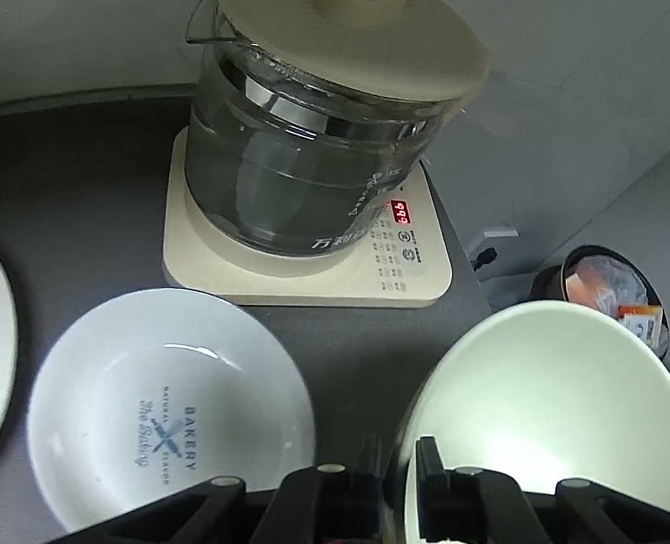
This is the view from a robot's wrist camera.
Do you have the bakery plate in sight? Yes.
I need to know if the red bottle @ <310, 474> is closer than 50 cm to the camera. Not in the image.
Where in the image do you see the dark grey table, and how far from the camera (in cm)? <99, 156>, 36.4 cm
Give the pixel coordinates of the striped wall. Not in the image.
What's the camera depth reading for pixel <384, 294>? About 35.3 cm.
